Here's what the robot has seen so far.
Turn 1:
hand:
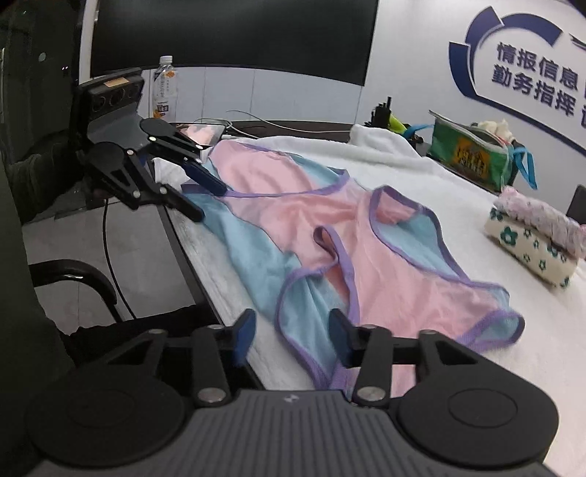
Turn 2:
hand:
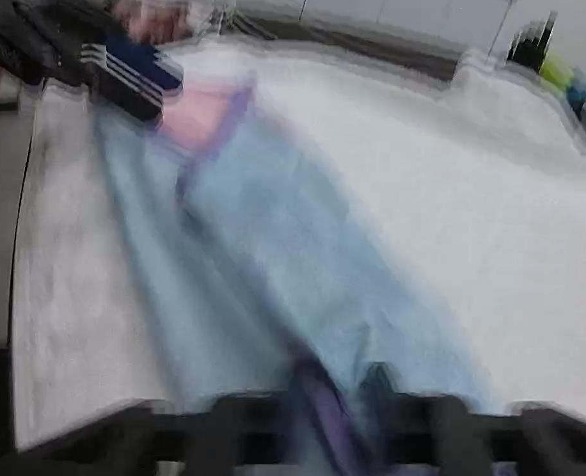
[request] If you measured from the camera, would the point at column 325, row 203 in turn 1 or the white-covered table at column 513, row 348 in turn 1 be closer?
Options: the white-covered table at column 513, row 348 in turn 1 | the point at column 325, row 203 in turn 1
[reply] the white-covered table at column 513, row 348 in turn 1
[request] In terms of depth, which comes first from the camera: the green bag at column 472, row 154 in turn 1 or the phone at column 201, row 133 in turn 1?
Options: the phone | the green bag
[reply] the phone
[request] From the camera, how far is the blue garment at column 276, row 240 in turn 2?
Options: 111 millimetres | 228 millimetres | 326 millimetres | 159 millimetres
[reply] 228 millimetres
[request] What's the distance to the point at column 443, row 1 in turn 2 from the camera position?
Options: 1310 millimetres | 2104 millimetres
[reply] 2104 millimetres
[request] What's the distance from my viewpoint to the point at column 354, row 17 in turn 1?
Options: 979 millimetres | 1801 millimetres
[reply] 1801 millimetres
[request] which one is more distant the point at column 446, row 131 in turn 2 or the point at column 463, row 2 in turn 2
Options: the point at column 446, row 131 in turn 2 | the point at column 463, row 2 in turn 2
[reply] the point at column 463, row 2 in turn 2
